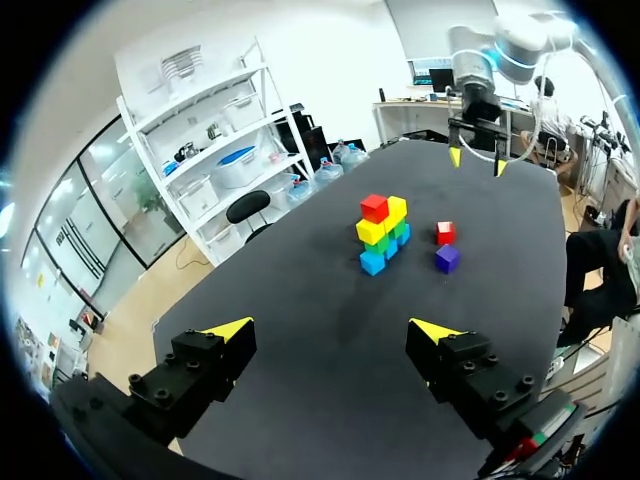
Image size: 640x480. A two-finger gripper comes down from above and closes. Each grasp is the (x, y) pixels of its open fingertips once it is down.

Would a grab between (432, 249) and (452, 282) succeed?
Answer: Yes

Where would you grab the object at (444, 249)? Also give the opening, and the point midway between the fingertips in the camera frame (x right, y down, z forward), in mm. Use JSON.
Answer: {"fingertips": [[431, 254], [458, 275]], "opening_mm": 63, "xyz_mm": [190, 33, 311]}

